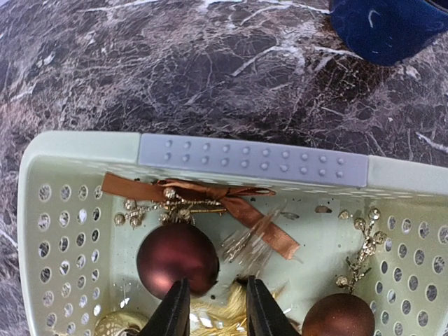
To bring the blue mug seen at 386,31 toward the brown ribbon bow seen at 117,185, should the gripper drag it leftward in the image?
Yes
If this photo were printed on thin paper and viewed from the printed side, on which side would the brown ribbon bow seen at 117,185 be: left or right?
Left
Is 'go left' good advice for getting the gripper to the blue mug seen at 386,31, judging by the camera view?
No
